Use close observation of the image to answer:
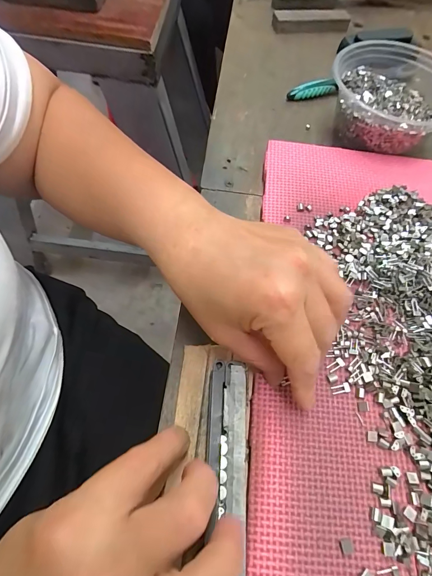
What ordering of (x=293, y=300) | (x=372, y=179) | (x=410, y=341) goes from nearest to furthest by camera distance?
1. (x=293, y=300)
2. (x=410, y=341)
3. (x=372, y=179)

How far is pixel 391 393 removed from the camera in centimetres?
20.5

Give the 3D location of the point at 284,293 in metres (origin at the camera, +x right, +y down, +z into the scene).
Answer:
(0.033, 0.003, 0.148)

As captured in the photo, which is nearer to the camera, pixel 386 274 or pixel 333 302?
pixel 333 302

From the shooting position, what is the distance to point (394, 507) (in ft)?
0.574

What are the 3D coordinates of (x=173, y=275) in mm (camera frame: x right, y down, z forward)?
(-23, -6, 181)

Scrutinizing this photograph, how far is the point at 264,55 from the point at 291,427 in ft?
1.447

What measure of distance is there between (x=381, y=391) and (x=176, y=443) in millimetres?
139

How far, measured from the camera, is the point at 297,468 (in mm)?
186

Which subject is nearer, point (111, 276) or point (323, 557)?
point (323, 557)

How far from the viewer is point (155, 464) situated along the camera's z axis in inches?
6.12

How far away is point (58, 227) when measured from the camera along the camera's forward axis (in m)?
1.123

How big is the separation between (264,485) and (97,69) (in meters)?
0.636

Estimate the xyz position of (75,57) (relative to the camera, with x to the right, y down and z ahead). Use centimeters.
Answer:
(-22.2, -36.8, 53.6)

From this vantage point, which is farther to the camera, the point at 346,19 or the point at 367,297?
the point at 346,19

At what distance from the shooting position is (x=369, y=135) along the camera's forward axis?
0.311m

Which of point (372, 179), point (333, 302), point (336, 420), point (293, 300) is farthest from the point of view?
point (372, 179)

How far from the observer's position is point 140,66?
526 mm

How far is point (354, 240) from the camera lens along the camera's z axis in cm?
26.3

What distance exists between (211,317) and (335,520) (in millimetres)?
137

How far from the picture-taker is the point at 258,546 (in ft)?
0.551

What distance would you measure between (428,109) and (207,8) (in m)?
0.726

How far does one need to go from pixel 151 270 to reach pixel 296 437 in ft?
2.982
